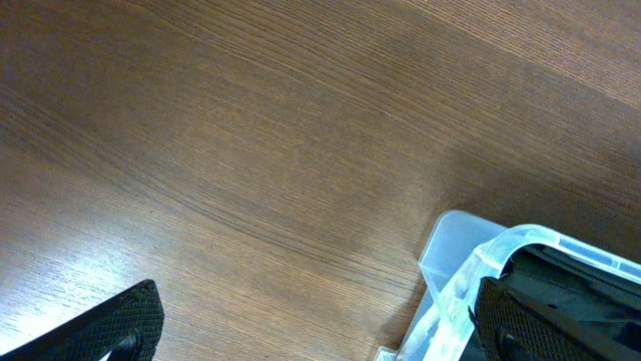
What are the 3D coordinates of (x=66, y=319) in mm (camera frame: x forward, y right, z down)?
(352, -279, 151)

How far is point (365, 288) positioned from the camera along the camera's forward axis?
0.345 m

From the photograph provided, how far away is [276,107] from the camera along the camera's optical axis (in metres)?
0.318

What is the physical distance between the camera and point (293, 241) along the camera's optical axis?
1.109 feet

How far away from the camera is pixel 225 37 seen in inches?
12.15

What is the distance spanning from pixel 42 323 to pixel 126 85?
277 millimetres

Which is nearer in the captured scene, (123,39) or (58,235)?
(123,39)

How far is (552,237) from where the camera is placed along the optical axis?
0.650 feet

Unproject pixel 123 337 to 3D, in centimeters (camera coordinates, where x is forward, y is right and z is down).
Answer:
(7.7, -4.7, 3.7)

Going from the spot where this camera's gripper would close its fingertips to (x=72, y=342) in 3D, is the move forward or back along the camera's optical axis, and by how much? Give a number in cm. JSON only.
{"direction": "back", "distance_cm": 3.3}

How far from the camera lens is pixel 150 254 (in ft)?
1.118

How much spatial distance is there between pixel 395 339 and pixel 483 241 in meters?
0.142

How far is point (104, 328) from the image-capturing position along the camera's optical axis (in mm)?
71

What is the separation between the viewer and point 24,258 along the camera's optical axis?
342 mm

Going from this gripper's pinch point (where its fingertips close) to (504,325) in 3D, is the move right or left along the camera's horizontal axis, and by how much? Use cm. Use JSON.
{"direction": "right", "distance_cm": 4.7}

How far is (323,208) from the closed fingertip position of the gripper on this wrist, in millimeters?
237

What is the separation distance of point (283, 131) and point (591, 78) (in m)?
0.304

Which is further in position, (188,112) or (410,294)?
(410,294)

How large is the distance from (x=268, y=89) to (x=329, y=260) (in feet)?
0.600

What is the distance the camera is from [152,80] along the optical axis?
1.032 ft

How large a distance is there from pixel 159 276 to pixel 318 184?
0.197 meters

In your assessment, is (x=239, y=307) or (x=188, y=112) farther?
(x=239, y=307)

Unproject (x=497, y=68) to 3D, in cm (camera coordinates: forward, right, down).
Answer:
(31.2, 17.0, -10.9)

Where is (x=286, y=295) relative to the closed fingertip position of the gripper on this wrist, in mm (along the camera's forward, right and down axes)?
(252, -36, 88)

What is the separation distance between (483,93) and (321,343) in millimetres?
309
